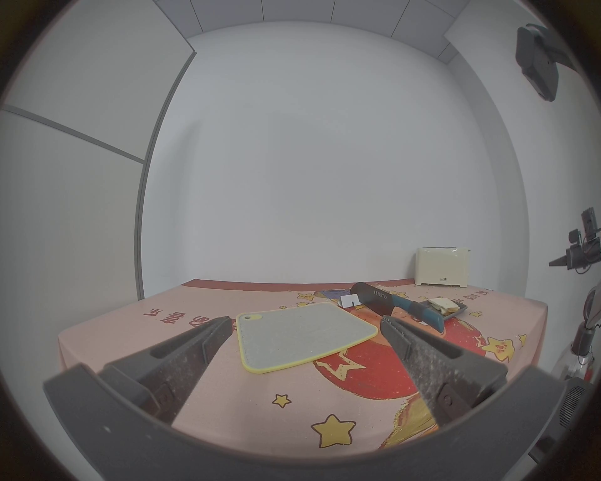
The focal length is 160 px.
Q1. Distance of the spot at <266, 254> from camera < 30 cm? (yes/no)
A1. No.

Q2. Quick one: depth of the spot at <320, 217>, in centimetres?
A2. 69.6

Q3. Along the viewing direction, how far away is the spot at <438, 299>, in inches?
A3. 13.8

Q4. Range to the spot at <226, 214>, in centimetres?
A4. 67.7

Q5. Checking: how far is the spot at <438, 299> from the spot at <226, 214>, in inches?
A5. 32.5

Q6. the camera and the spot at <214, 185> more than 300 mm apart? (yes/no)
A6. Yes.

